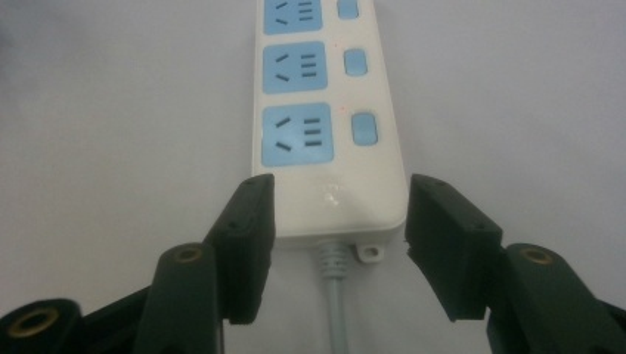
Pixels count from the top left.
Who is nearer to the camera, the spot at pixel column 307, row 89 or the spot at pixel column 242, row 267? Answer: The spot at pixel column 242, row 267
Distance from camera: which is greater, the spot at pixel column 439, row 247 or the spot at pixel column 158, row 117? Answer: The spot at pixel column 158, row 117
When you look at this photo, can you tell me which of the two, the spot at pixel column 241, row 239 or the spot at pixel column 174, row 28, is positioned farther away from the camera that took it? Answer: The spot at pixel column 174, row 28
